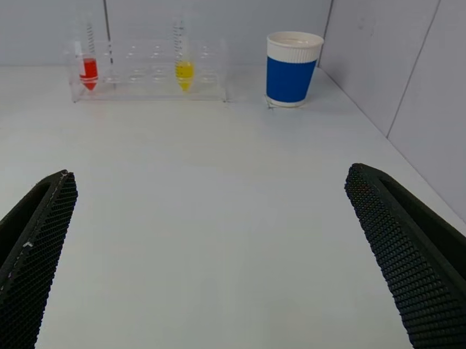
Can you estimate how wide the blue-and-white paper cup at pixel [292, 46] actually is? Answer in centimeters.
about 6.3 cm

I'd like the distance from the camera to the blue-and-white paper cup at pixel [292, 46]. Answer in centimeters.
about 46.6 cm

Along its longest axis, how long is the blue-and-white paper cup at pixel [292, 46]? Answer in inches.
about 4.3 in

